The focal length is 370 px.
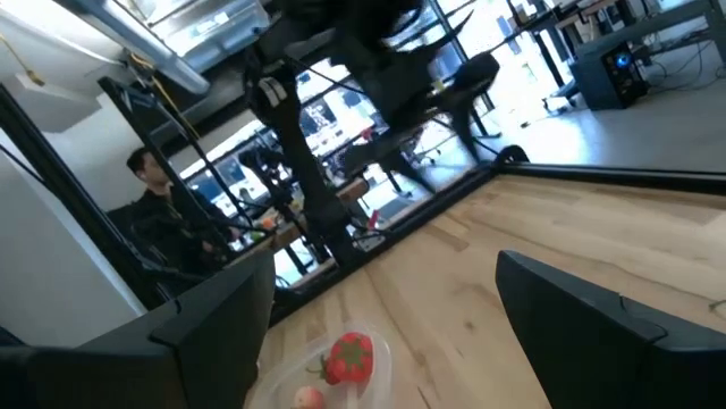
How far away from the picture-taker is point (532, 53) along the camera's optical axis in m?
3.72

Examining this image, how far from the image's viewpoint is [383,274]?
0.66 metres

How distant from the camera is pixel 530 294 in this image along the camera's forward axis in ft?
0.30

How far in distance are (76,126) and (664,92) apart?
4.89m

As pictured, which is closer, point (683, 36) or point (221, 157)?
point (683, 36)

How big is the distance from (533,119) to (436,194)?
3712 mm

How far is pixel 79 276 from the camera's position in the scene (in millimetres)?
2987

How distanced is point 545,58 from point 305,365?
407.6 cm

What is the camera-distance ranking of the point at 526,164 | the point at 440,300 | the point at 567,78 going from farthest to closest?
the point at 567,78 → the point at 526,164 → the point at 440,300

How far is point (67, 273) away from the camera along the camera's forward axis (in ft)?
9.72

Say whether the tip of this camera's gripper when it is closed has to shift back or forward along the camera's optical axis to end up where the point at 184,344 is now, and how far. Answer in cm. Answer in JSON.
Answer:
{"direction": "back", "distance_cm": 5.0}

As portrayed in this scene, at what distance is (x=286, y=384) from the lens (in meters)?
0.44

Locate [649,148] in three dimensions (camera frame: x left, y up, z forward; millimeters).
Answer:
(-1709, 321, 2170)

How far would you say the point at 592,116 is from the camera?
10.288 ft

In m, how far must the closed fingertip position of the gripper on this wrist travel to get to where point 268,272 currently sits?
0.04

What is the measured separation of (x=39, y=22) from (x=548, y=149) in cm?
390.4

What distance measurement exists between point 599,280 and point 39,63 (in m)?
3.79

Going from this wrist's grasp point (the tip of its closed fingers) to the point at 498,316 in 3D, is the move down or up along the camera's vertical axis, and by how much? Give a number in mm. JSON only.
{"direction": "down", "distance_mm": 105}

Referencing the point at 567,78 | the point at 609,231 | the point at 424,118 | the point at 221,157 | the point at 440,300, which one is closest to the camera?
the point at 424,118

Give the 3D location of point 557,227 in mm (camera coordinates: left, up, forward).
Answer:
(-257, -33, 482)

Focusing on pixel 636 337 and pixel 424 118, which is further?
pixel 424 118

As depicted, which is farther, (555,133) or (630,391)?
(555,133)

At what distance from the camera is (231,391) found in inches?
3.05

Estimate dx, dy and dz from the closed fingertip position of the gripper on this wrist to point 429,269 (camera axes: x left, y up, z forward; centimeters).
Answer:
(-9.6, -8.7, 47.1)

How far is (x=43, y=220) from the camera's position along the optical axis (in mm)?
2927

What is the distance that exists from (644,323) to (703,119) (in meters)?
2.85

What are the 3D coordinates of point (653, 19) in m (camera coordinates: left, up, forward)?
(-2.149, 1.340, 2.687)
